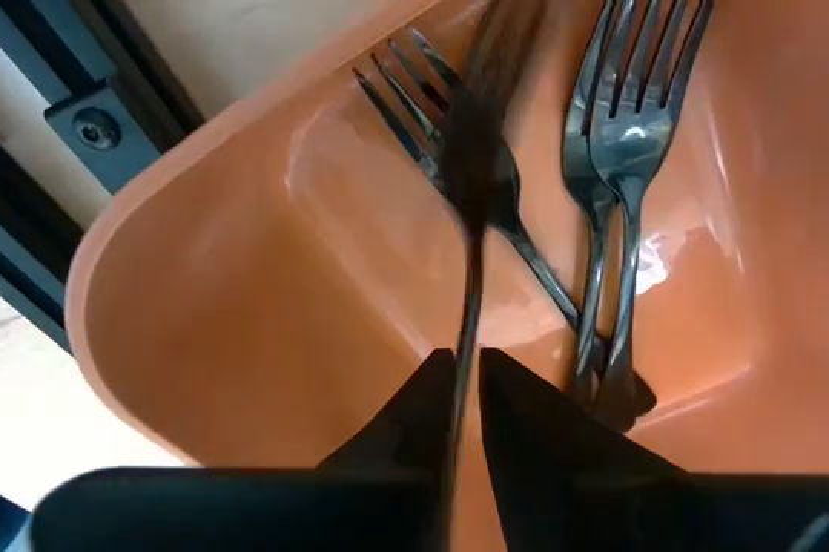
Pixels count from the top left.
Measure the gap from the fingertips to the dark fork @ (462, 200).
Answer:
Approximately 2.4 inches.
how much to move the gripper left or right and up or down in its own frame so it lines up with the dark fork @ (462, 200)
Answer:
0.1 inches to the right, 1.1 inches up.
